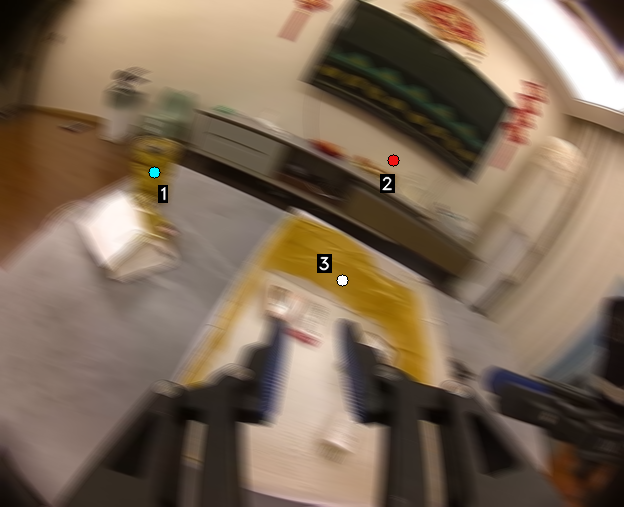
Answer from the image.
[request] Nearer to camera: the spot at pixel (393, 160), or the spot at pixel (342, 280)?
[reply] spot at pixel (342, 280)
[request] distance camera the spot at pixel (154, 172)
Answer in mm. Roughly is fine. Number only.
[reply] 331
